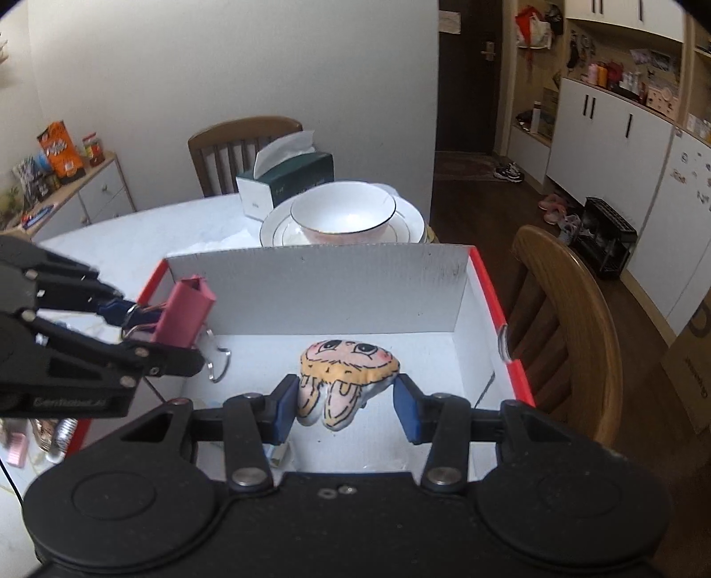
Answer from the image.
> the camera and pixel x=619, y=293 less than 310 cm apart?
Yep
> Say how far pixel x=167, y=161 is from pixel x=600, y=312. Report lengths in centimeters. Reply in plain English.
Roughly 139.7 cm.
> Say the depth of pixel x=314, y=438. Report lengths in centimeters. Reply in plain English.
Estimated at 25.7 cm.
> What's the straight distance from pixel x=619, y=293 over to pixel x=526, y=72 (centimeters)? Reply in plain English.
Approximately 195.6 cm.
> Is the gap between the camera and pixel x=600, y=312 smaller than 69 cm?
Yep
> Where along the depth axis is pixel x=214, y=146, counting from the camera (centimeters)? Reply in plain English.
Close to 106.9 cm.
> Tell me if pixel x=526, y=72 is nearer to the camera than 83 cm.
Nope
> please estimate depth for pixel x=167, y=161
Report lengths in centimeters. Reply in plain English.
About 108.2 cm from the camera.
